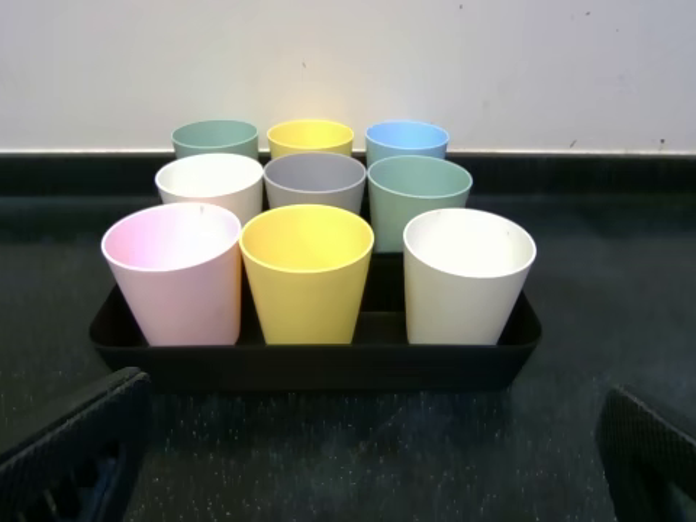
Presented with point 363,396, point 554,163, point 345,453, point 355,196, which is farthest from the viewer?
point 554,163

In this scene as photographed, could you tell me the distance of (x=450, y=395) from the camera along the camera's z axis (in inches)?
11.36

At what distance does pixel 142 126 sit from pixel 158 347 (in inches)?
11.74

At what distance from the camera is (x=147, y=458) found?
246mm

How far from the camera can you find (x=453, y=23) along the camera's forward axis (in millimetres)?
429

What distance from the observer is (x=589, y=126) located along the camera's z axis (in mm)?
488

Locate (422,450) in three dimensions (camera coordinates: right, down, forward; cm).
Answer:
(4.1, 10.3, 25.5)

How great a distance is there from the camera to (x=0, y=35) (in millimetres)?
423

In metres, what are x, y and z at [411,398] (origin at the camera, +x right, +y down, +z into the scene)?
(0.039, 0.084, 0.286)

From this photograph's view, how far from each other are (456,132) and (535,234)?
0.13 metres

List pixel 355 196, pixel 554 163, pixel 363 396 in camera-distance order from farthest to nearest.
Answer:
pixel 554 163 > pixel 355 196 > pixel 363 396

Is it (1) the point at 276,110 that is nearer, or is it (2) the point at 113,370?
(2) the point at 113,370

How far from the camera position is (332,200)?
32.1 centimetres

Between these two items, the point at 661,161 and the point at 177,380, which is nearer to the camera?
the point at 177,380

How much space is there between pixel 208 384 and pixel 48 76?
1.176 feet

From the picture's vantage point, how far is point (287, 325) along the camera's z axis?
26.6 cm

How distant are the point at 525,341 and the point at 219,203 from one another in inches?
8.45

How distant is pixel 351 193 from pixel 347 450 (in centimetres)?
16.7

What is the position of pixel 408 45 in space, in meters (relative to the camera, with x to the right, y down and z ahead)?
(0.056, -0.200, 0.436)

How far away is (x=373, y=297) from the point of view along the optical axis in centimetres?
34.0

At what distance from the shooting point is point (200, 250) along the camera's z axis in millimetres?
297

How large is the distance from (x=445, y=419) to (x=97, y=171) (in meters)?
0.42

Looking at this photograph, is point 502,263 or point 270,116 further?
point 270,116
